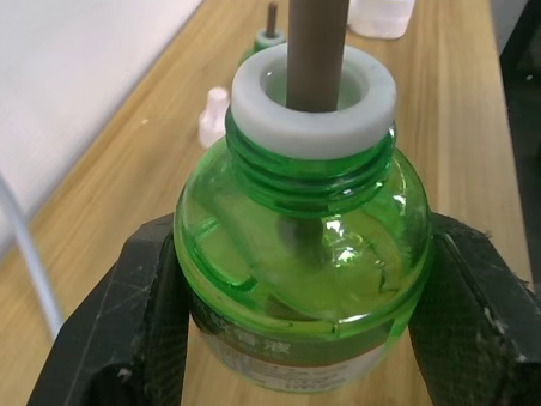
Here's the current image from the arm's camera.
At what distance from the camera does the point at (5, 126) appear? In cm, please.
The camera is separated from the point at (5, 126) by 24.5 cm.
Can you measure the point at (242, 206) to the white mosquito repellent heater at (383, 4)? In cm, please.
The straight-line distance between the point at (242, 206) and the white mosquito repellent heater at (383, 4) is 42.4 cm.
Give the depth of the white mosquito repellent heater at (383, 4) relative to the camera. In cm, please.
The white mosquito repellent heater at (383, 4) appears at a camera distance of 43.5 cm.
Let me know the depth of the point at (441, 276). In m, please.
From the viewpoint of this photo, the point at (441, 276) is 0.076 m away.
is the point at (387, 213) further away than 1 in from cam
Yes.
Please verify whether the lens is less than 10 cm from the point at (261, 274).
Yes.
